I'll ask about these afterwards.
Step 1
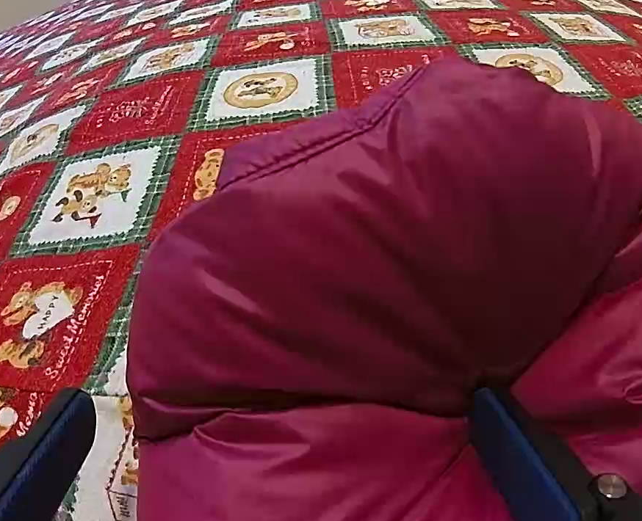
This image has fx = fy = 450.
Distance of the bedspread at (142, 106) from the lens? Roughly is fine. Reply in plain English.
The distance from the camera to the bedspread at (142, 106) is 303 millimetres.
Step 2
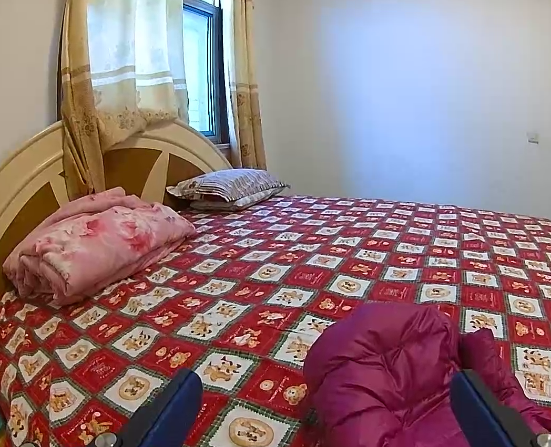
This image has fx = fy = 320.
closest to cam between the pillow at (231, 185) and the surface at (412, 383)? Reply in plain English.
Of the pillow at (231, 185) and the surface at (412, 383), nearest the camera position is the surface at (412, 383).
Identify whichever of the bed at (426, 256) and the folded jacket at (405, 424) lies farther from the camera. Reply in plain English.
Between the bed at (426, 256) and the folded jacket at (405, 424), the greater distance from the camera belongs to the bed.
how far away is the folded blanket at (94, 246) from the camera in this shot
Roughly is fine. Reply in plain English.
From the look of it, the folded blanket at (94, 246) is 737 millimetres from the camera.
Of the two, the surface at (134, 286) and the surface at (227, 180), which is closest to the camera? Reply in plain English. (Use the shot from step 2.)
Checking the surface at (134, 286) against the surface at (227, 180), the one with less depth is the surface at (134, 286).
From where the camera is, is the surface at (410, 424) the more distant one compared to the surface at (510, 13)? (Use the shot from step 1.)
No
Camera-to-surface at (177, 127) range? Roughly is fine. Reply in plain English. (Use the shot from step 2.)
Along the camera's viewing axis, the surface at (177, 127) is 1598 millimetres out.
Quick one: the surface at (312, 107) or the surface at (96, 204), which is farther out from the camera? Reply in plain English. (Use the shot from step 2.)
Depth comparison of the surface at (96, 204) and the surface at (312, 107): the farther is the surface at (312, 107).
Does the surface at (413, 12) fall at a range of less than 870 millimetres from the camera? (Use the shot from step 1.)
Yes
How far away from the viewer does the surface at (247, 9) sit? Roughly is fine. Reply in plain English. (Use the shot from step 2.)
The surface at (247, 9) has a depth from the camera of 1903 millimetres.
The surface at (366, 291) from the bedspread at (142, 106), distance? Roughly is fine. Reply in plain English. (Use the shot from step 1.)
The straight-line distance between the surface at (366, 291) and the bedspread at (142, 106) is 281 millimetres.
